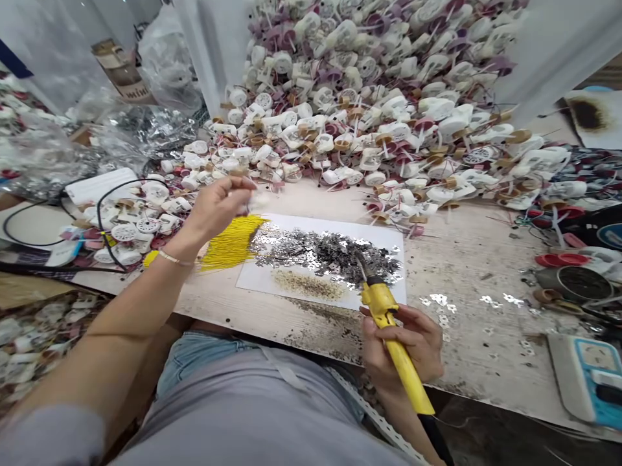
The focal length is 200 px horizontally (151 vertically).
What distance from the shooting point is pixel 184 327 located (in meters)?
0.42

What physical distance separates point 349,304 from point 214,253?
10.44 inches

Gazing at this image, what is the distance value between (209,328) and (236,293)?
19.1 centimetres

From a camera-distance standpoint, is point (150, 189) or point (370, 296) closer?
point (370, 296)

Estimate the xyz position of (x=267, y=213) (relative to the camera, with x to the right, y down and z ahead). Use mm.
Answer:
(-94, -57, 424)

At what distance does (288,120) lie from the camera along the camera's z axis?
0.43m

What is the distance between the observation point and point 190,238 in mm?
214

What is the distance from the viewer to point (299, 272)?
14.70 inches

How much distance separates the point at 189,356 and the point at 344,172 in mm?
566

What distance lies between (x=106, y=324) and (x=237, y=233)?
0.843 feet

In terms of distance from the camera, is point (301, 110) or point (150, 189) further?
point (301, 110)

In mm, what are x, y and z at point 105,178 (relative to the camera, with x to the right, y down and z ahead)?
(-469, -168, 365)

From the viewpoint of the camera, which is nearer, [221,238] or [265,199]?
[221,238]

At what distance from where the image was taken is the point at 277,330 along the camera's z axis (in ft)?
1.05

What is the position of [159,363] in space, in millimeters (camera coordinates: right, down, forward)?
(-319, 373, 368)

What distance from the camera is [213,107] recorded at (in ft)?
1.33

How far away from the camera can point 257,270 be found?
1.195ft

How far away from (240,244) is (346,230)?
213mm

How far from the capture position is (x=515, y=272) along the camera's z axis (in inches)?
17.08

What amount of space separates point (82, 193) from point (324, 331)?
1.998 feet

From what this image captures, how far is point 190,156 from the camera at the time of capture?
0.42 m
